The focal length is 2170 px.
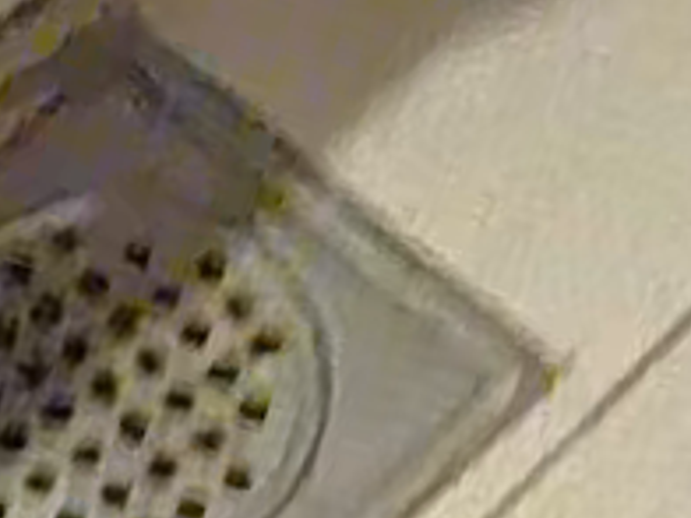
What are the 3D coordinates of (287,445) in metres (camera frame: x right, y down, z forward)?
(-0.014, 0.046, 0.532)

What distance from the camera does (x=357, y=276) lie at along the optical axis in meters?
0.548

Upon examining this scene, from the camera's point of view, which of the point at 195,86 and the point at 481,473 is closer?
the point at 481,473

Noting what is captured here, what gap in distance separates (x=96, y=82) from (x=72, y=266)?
2.20 inches

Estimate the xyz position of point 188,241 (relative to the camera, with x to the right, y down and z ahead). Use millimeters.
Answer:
(-40, -4, 551)

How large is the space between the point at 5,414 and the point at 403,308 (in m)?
0.102

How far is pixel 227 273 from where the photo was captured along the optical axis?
548 millimetres

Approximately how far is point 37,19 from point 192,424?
0.120 metres

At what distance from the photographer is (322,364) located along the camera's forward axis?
53.9 centimetres

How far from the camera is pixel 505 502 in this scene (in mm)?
519

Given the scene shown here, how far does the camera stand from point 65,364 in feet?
1.771

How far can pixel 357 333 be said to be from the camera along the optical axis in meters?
0.541

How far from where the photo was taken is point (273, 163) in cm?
55.9

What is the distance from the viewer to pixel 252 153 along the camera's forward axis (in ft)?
1.842

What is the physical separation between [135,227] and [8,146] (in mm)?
42

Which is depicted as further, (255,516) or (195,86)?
(195,86)

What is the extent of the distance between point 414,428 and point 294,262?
0.054m

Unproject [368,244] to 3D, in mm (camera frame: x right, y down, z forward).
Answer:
(6, -4, 551)

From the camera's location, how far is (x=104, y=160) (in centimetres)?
56.3

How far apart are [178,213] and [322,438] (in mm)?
71
